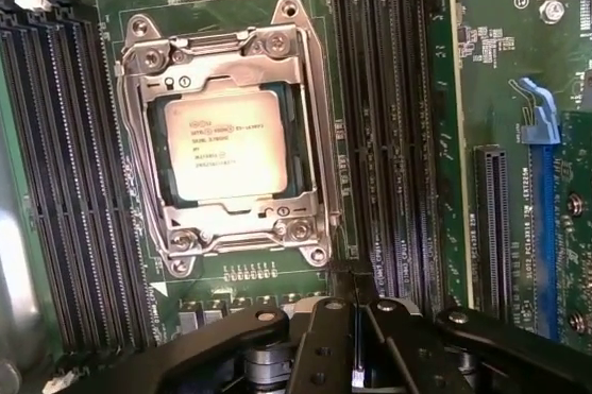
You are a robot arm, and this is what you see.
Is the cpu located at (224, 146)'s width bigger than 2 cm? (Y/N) Y
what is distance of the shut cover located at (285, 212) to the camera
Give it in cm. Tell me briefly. Along the camera's viewing axis, the shut cover located at (285, 212) is 15.8 cm out.
